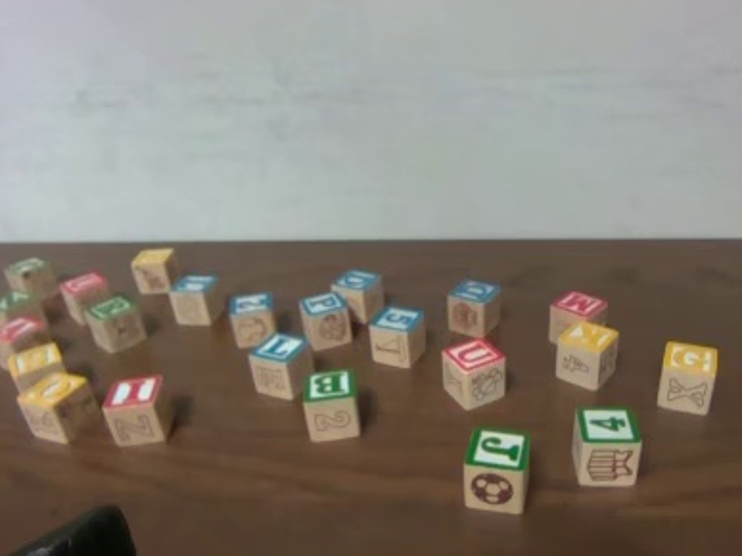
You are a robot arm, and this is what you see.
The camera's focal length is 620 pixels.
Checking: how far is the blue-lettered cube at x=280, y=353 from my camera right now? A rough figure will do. roughly 0.41m
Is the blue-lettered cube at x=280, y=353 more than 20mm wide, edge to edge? yes
